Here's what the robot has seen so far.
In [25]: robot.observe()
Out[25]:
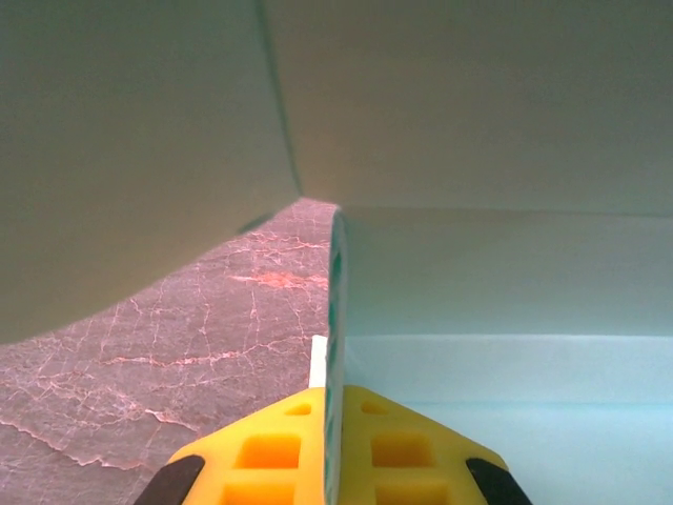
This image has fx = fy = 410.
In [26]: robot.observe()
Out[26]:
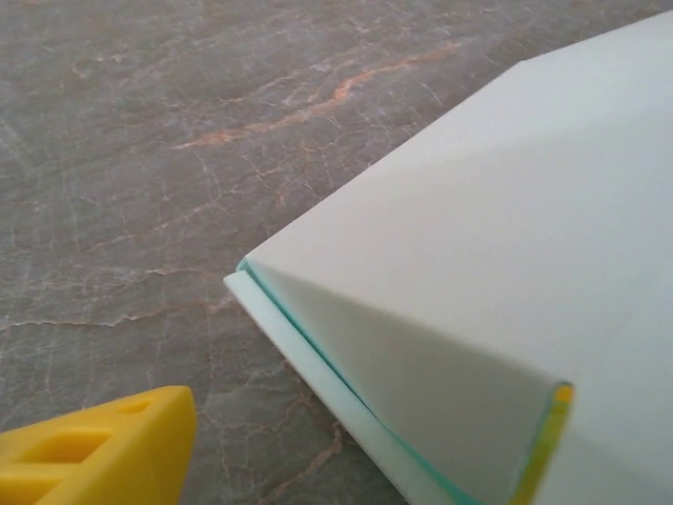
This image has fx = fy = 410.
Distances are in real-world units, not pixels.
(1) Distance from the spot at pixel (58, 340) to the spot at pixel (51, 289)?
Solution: 3 centimetres
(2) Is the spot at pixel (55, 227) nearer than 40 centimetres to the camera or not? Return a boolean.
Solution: True
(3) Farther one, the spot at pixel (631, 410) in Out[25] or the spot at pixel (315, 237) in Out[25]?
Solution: The spot at pixel (315, 237) in Out[25]
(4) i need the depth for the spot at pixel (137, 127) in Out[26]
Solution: 23 centimetres
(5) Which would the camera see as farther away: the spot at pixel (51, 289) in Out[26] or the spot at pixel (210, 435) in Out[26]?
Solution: The spot at pixel (51, 289) in Out[26]
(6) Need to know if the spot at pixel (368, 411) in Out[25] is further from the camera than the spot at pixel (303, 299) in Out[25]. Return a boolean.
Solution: False
